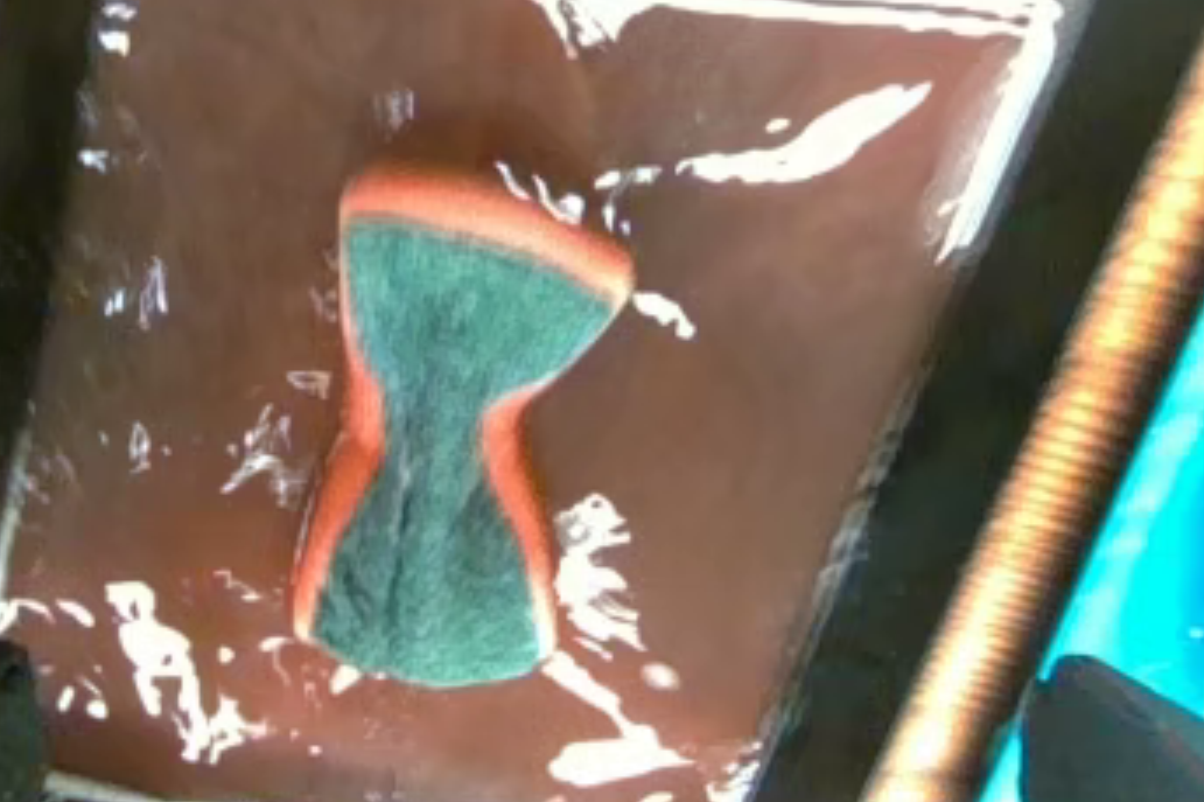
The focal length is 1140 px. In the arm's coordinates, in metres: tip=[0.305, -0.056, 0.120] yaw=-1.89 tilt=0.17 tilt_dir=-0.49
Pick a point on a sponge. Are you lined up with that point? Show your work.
Sponge: pixel (481, 295)
Where the gripper would land: (512, 328)
Offset right in the image ~ -0.005 m
Offset up in the image ~ 0.006 m
Image right, in the arm's axes = (cos(yaw), sin(yaw)) = (cos(-1.89), sin(-1.89)) = (-0.314, -0.949)
Image up, in the arm's axes = (-sin(yaw), cos(yaw)) = (0.949, -0.314)
Move = offset right * image right + offset up * image up = -0.005 * (-0.314, -0.949) + 0.006 * (0.949, -0.314) = (0.007, 0.003) m
Goal = tip + move = (0.305, -0.056) + (0.007, 0.003) = (0.312, -0.053) m
Length of the move = sqrt(0.007**2 + 0.003**2) = 0.008 m
Lined up (within 0.02 m)? 0.008 < 0.02, so yes
